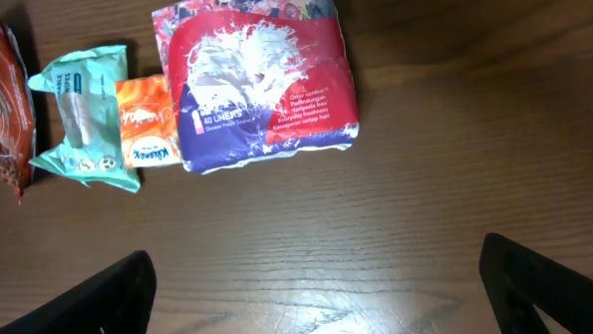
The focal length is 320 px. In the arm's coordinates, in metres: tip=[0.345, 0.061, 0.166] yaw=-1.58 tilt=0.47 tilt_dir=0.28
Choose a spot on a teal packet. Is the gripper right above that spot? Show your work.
Teal packet: pixel (82, 75)
Spot straight below the gripper: (339, 199)
Gap right in the image ≈ -0.207 m
Gap up in the image ≈ 0.100 m
Image right, in the arm's axes = (cos(yaw), sin(yaw)) = (cos(-1.58), sin(-1.58)) = (-0.009, -1.000)
Image up, in the arm's axes = (-sin(yaw), cos(yaw)) = (1.000, -0.009)
Move = gap right · image right + gap up · image up = -0.207 · (-0.009, -1.000) + 0.100 · (1.000, -0.009) = (0.102, 0.206) m
New position = tip + move = (0.345, 0.061) + (0.102, 0.206) = (0.447, 0.267) m
Length of the move = √(0.102² + 0.206²) = 0.230 m
Lined up (within 0.02 m)? 0.230 ≥ 0.02, so no
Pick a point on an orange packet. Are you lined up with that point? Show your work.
Orange packet: pixel (146, 110)
Spot straight below the gripper: (339, 199)
Gap right in the image ≈ -0.152 m
Gap up in the image ≈ 0.072 m
Image right, in the arm's axes = (cos(yaw), sin(yaw)) = (cos(-1.58), sin(-1.58)) = (-0.009, -1.000)
Image up, in the arm's axes = (-sin(yaw), cos(yaw)) = (1.000, -0.009)
Move = gap right · image right + gap up · image up = -0.152 · (-0.009, -1.000) + 0.072 · (1.000, -0.009) = (0.073, 0.151) m
New position = tip + move = (0.345, 0.061) + (0.073, 0.151) = (0.418, 0.212) m
Length of the move = √(0.073² + 0.151²) = 0.168 m
Lined up (within 0.02 m)? 0.168 ≥ 0.02, so no
